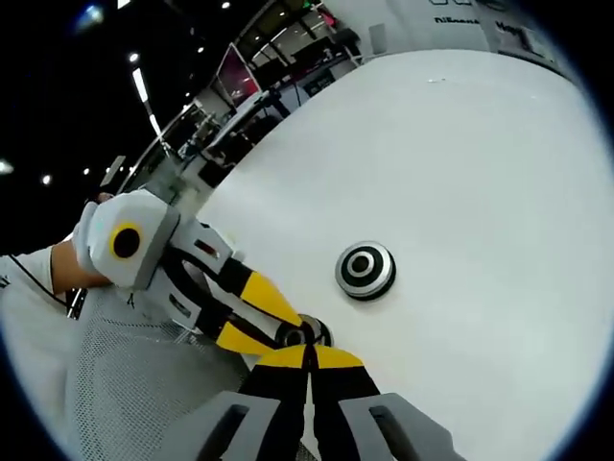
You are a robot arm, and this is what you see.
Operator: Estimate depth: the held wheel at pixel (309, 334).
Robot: approx. 13.0 cm
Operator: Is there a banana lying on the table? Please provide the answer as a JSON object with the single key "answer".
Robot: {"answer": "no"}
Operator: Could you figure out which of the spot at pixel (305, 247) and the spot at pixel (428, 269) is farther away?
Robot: the spot at pixel (305, 247)
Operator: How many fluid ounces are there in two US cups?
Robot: There are 16 US fluid ounces in two US cups.
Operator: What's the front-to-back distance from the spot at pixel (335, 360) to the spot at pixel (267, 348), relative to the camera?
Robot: approx. 4.1 cm
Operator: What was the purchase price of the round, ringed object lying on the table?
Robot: The purchase price of the object cannot be determined from the photo.
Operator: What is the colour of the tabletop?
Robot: White
